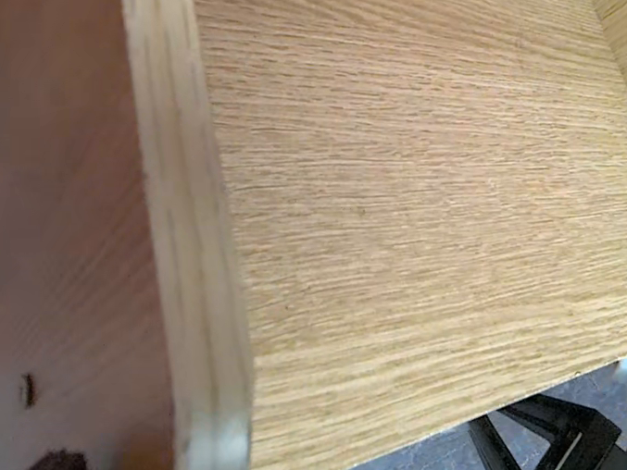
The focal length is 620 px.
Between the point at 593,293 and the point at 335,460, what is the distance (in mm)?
142

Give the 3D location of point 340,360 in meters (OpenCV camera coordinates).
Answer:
(0.009, 0.032, 0.187)

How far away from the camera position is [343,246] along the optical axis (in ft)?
0.655

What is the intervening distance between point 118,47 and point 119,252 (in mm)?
28

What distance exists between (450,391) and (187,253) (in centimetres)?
14.1

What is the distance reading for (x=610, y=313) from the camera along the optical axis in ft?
0.859

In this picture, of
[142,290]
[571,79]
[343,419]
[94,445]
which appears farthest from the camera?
[571,79]

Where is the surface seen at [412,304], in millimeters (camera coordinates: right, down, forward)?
(33, 20, 208)

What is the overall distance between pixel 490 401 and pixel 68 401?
139 millimetres

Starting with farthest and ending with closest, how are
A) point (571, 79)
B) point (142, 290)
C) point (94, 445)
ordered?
point (571, 79) > point (94, 445) > point (142, 290)

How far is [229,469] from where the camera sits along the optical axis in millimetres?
85

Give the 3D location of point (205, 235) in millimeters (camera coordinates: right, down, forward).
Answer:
(-14, -1, 88)

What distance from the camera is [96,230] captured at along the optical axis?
0.344 feet

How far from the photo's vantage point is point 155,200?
0.086 metres

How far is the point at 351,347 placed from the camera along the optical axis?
0.191 metres

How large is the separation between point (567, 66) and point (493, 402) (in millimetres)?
182

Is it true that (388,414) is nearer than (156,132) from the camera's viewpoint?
No

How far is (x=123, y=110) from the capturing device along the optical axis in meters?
0.092

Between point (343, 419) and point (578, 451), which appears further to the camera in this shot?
point (578, 451)

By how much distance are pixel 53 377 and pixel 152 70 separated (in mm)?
67

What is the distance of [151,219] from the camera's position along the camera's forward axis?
8.5 cm

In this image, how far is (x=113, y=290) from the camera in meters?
0.099

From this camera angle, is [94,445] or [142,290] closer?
[142,290]
